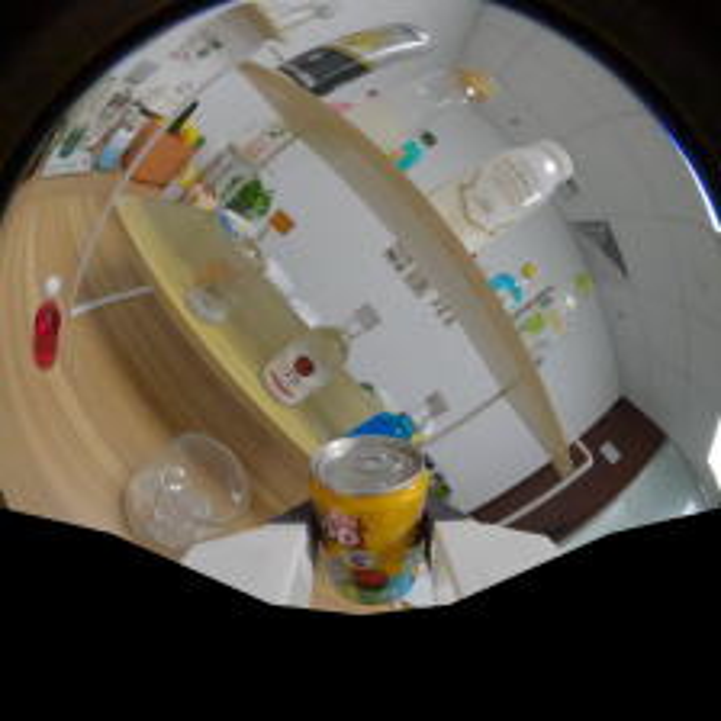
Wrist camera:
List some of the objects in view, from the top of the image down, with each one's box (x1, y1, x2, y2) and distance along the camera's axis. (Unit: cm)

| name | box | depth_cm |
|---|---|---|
| wooden shelf | [238, 61, 573, 476] | 15.3 |
| white bottle | [428, 138, 573, 254] | 14.5 |
| green potted plant | [229, 174, 274, 219] | 113.0 |
| wooden shelf | [116, 196, 377, 457] | 19.9 |
| blue bottle | [489, 264, 538, 312] | 26.1 |
| clear glass liquor bottle | [512, 274, 592, 367] | 17.0 |
| white bottle | [261, 303, 380, 406] | 19.1 |
| blue bottle | [348, 393, 447, 441] | 21.6 |
| clear glass cup | [126, 431, 251, 550] | 18.6 |
| ice cube | [193, 496, 212, 521] | 18.1 |

